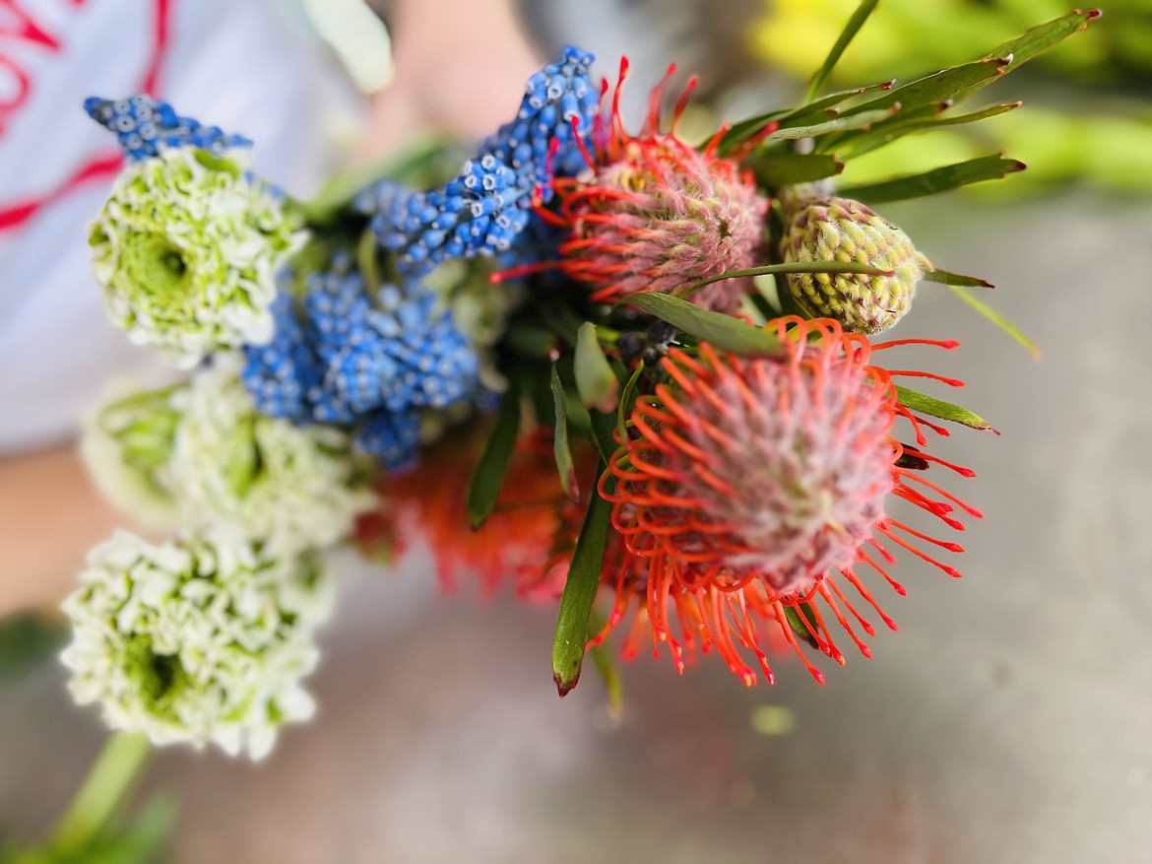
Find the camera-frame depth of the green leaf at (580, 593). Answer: 27.2 centimeters
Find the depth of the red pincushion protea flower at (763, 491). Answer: 22.9 centimeters
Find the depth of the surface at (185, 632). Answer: 31.7 centimeters
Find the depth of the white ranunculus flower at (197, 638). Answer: 31.7 centimeters
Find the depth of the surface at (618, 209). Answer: 28.5 centimeters
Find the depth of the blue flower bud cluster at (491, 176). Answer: 28.5 centimeters
